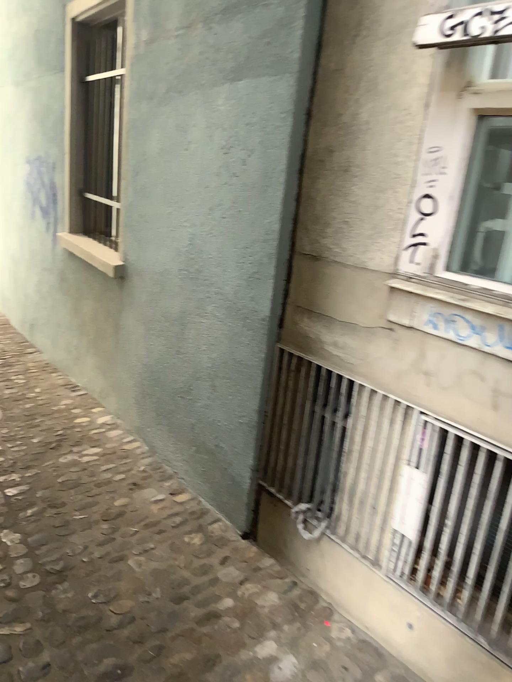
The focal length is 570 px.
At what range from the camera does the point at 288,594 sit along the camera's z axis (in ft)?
7.09

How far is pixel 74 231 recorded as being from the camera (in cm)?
451

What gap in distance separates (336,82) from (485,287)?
89 centimetres

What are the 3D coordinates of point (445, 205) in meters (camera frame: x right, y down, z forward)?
(0.54, -0.36, 1.61)

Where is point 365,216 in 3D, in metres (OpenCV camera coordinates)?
(0.36, -0.38, 1.85)

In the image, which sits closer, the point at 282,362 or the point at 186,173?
the point at 282,362

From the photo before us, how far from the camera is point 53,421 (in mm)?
3666

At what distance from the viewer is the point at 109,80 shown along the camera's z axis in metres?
4.16

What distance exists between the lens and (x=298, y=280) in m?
2.13

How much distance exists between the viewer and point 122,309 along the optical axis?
3.55 meters

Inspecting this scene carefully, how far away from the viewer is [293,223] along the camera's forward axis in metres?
2.13

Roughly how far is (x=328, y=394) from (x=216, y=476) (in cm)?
88

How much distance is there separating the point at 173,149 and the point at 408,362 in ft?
5.71

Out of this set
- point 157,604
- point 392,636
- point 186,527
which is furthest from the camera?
point 186,527

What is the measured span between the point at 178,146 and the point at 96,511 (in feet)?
5.90

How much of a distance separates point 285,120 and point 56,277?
3.19 metres

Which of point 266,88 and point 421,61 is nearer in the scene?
point 421,61

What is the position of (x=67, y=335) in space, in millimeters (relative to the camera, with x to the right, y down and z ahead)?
(-1517, 17, 4574)

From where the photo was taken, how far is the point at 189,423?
2.86 m

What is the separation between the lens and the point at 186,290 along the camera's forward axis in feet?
9.19

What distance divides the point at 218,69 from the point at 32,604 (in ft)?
7.26

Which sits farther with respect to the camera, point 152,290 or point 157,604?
point 152,290

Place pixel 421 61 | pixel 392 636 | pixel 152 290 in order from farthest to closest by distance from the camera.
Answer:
1. pixel 152 290
2. pixel 392 636
3. pixel 421 61
